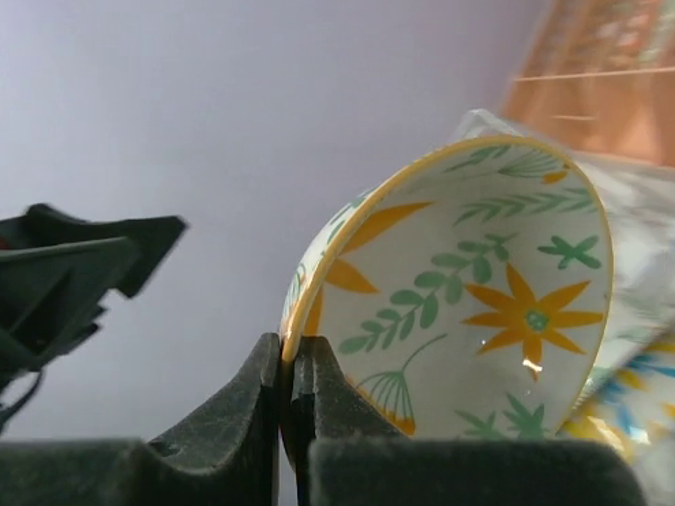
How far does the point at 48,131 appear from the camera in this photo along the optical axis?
0.623m

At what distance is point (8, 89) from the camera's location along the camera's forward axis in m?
0.608

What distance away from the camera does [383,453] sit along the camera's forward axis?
0.034m

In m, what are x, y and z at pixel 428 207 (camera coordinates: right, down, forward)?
(0.029, -0.014, 0.176)

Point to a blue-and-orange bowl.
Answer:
(663, 371)

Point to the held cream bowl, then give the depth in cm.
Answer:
(479,289), 19.6 cm

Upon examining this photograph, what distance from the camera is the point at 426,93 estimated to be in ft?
2.129

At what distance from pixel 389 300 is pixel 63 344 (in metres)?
0.213

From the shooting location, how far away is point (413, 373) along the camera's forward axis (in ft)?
0.633

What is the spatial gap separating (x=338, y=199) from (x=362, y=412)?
23.36 inches

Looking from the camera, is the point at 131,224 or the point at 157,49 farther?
the point at 157,49

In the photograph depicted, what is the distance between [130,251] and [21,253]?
0.057 metres

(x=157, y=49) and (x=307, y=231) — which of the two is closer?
(x=157, y=49)

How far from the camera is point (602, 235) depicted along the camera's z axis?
0.183m

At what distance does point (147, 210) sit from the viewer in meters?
0.658

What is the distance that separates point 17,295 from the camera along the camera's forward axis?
11.32 inches

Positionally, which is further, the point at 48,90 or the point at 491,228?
the point at 48,90

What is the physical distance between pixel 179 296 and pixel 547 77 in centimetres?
52.6

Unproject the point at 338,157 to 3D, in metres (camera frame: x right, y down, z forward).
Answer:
(0.001, -0.116, 0.661)
